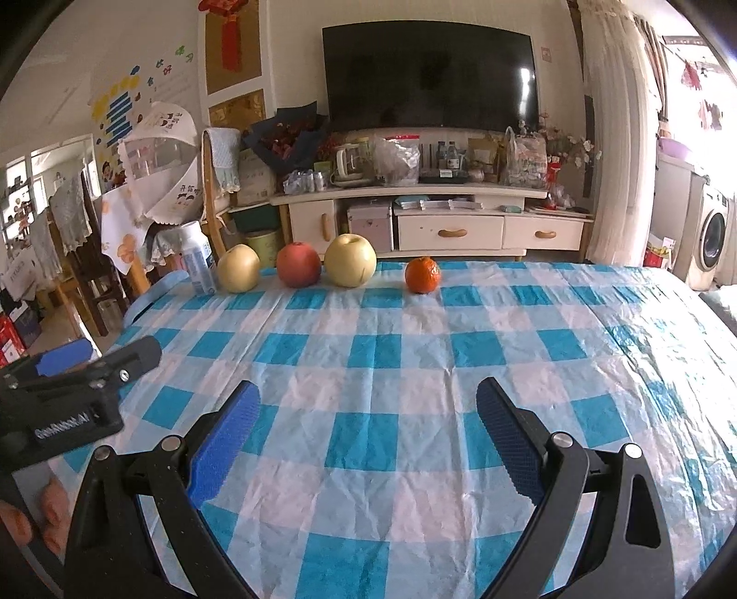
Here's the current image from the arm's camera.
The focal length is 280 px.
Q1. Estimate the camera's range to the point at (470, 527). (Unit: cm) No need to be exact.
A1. That's 14 cm.

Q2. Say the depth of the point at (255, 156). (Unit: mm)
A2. Looks like 1359 mm.

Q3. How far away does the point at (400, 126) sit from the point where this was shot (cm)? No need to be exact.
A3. It's roughly 132 cm from the lens.

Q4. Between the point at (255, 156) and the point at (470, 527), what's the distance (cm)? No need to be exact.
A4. My estimate is 173 cm.

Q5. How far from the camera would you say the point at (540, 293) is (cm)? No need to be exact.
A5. 37 cm.

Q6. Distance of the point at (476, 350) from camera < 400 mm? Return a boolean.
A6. True

